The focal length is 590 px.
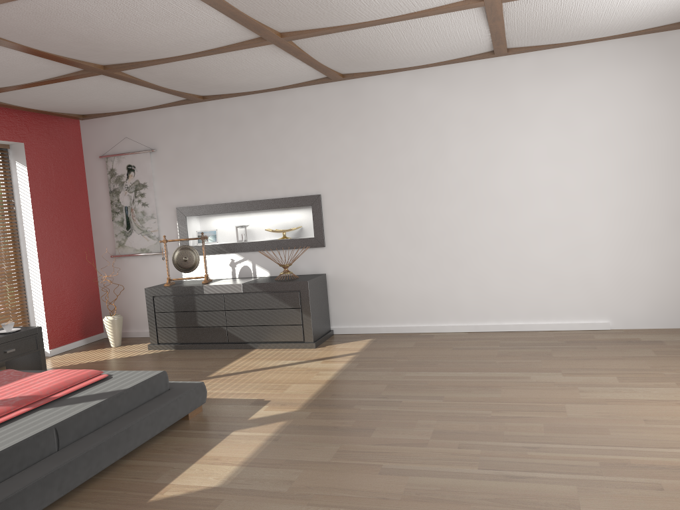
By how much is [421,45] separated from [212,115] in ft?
8.36

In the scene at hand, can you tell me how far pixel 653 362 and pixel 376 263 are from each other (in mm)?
2477

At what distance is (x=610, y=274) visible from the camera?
4.99 meters

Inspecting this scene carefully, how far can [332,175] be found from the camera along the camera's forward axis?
18.5 feet

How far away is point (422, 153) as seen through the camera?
536 centimetres

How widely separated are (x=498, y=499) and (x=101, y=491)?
5.85 ft

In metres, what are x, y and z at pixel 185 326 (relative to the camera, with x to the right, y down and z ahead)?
(-1.47, 0.68, 5.63)

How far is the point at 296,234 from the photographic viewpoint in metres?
6.07

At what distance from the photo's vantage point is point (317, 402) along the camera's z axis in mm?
3757

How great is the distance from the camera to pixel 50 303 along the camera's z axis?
19.3 feet

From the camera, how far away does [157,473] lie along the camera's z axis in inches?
113

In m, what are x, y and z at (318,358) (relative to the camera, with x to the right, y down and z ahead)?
(-0.18, 0.85, 4.88)

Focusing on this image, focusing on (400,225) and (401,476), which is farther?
(400,225)

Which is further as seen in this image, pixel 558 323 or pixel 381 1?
pixel 558 323

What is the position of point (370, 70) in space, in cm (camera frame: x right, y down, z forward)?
(26, -158, 505)

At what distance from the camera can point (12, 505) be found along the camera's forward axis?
2.34m

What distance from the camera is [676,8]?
3896 mm

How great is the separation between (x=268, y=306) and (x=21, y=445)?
2.88 metres

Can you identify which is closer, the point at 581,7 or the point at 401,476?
the point at 401,476

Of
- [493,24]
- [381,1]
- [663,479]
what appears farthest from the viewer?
[493,24]

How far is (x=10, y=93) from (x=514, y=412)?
177 inches

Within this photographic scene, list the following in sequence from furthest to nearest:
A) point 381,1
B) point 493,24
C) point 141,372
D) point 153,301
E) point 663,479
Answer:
point 153,301, point 493,24, point 141,372, point 381,1, point 663,479

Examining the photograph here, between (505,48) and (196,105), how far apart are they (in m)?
3.07
